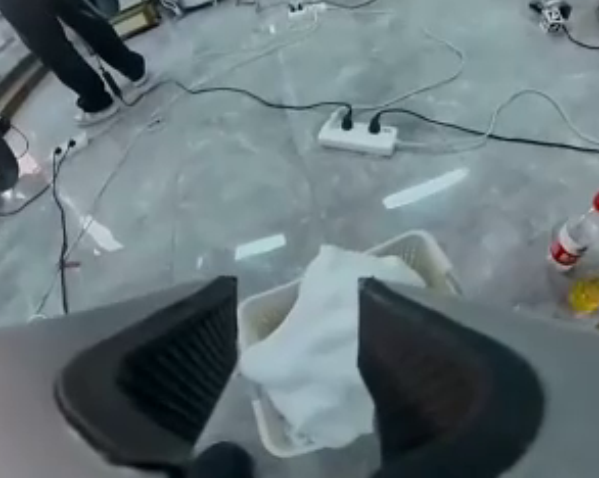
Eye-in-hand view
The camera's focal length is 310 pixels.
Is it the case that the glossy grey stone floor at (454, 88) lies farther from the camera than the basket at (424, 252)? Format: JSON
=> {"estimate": true}
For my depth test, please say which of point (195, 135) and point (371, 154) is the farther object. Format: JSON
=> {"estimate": "point (195, 135)"}
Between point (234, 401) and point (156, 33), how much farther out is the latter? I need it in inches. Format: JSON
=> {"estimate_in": 51.5}
